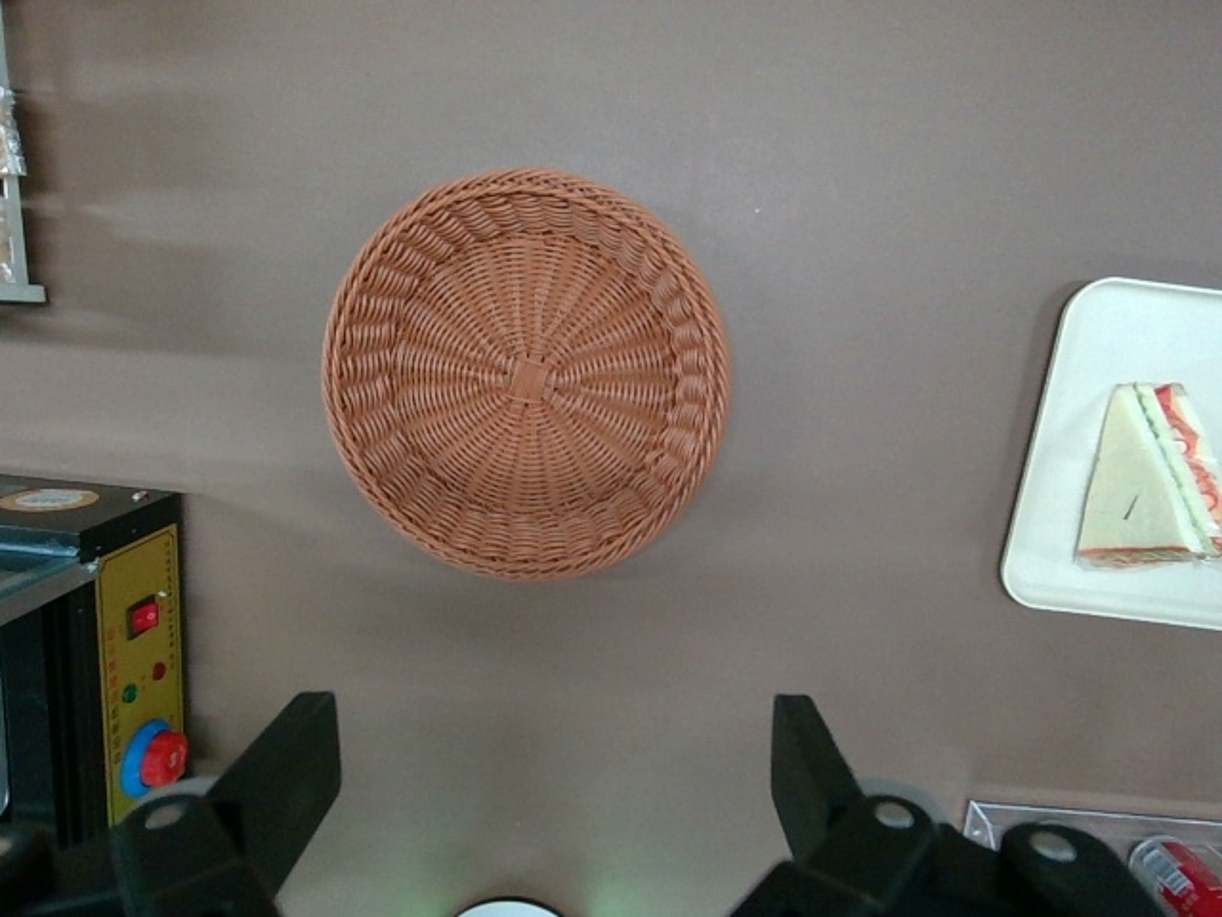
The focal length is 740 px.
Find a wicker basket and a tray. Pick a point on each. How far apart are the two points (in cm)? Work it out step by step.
Wicker basket: at (527, 362), depth ≈ 56.5 cm
Tray: at (1127, 329), depth ≈ 56.3 cm
Difference in the image plane ≈ 46.0 cm
Depth difference = 56.5 - 56.3 = 0.2 cm
Straight-line distance = √(difference in the image plane² + depth difference²) = √(46.0² + 0.2²) = 46.0 cm
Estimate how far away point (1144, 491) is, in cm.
53.5
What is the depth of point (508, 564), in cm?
56.1
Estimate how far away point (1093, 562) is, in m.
0.600
